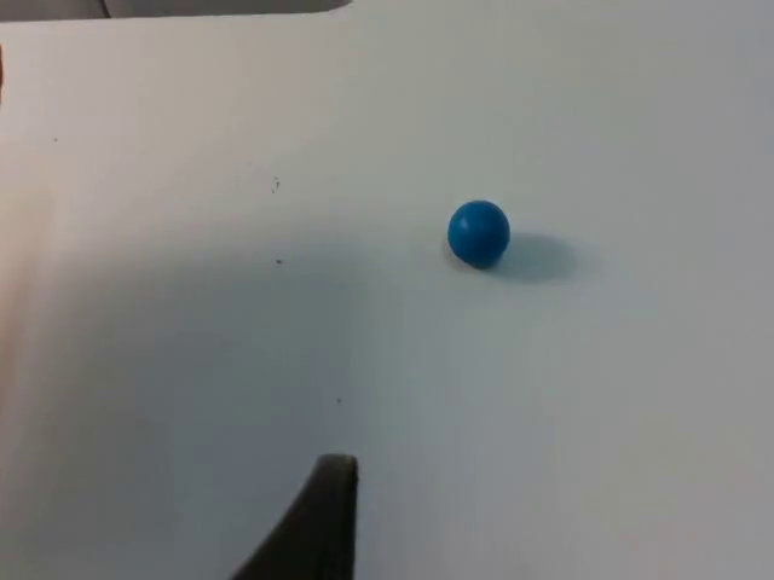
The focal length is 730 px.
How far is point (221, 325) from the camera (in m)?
0.499
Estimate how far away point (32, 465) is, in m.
0.445
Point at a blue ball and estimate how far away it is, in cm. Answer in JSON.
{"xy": [479, 228], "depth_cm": 48.6}
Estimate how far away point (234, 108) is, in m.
0.626
